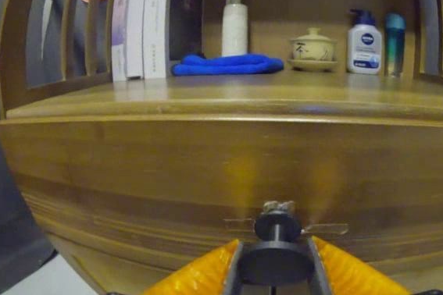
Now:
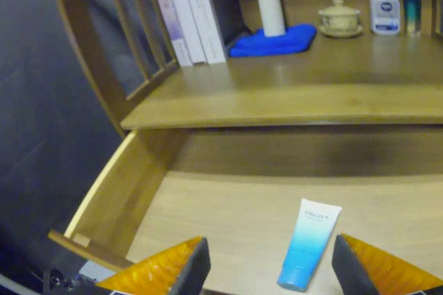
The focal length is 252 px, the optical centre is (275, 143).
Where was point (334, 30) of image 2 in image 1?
[305, 59]
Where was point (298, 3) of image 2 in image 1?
[268, 32]
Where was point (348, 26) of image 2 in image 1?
[323, 55]
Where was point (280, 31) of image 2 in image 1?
[240, 53]
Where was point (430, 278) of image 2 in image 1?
on the gripper
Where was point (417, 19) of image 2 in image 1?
[399, 59]
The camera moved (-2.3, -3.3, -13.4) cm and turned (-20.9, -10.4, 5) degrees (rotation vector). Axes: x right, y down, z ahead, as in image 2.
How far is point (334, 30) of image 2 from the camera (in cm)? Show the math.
In image 1: (305, 59)
Lens distortion: too large to triangulate
Depth by eye ~ 40.7 cm
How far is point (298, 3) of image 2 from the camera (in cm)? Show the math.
In image 1: (268, 32)
Lens distortion: too large to triangulate
Depth by eye ~ 43.1 cm
